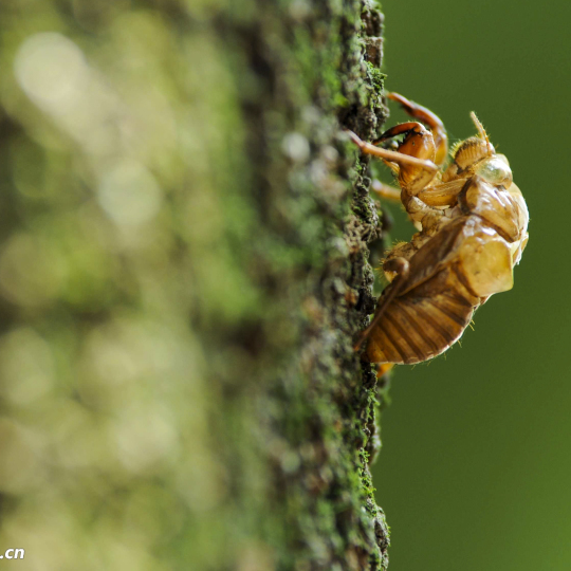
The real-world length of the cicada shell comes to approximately three centimetres.
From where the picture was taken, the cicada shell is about ten centimetres away.
